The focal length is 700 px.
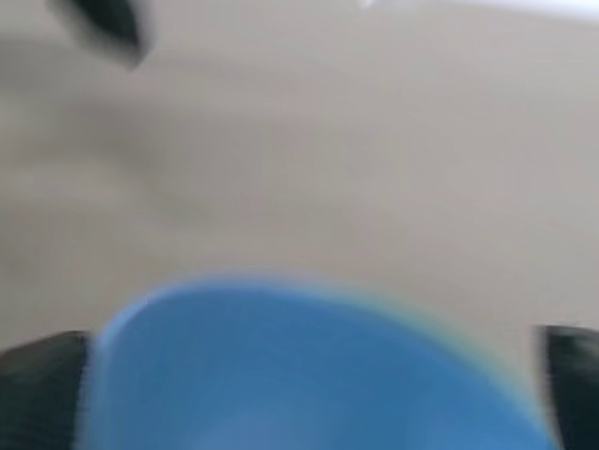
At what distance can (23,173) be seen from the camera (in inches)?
11.85

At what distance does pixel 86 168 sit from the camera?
12.46 inches

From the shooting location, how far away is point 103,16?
0.251 metres

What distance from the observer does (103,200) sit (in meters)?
0.304
